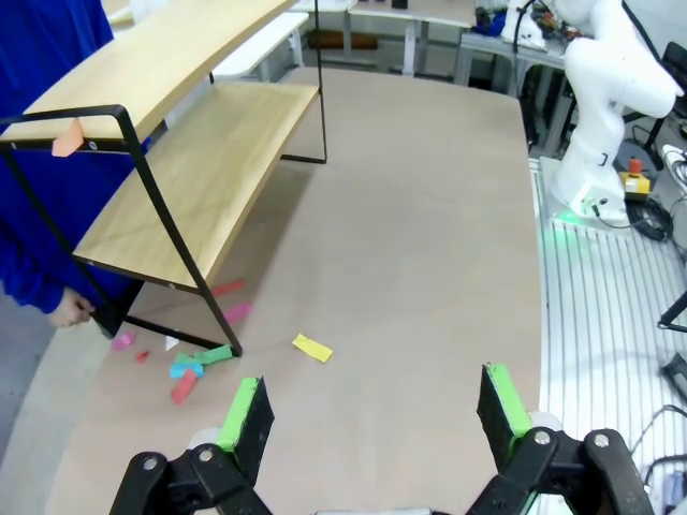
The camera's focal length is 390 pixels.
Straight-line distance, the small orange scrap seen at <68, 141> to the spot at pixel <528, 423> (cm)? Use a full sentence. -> In the real scene, the small orange scrap seen at <68, 141> and the spot at pixel <528, 423> are separated by 31.5 centimeters, point to point.
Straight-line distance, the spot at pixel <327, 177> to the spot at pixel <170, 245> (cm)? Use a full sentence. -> In the real scene, the spot at pixel <327, 177> and the spot at pixel <170, 245> are separated by 36.3 centimeters, point to point.
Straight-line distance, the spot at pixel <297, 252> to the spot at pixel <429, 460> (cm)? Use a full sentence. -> In the real scene, the spot at pixel <297, 252> and the spot at pixel <429, 460> are separated by 35.1 centimeters, point to point.
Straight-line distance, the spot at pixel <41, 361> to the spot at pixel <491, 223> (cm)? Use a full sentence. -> In the real scene, the spot at pixel <41, 361> and the spot at pixel <491, 223> are separated by 186.0 centimeters, point to point.
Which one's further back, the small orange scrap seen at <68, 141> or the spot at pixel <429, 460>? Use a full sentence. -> Between the small orange scrap seen at <68, 141> and the spot at pixel <429, 460>, the greater distance from the camera belongs to the spot at pixel <429, 460>.
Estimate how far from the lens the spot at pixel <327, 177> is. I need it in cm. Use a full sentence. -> The camera is separated from the spot at pixel <327, 177> by 69.3 centimeters.
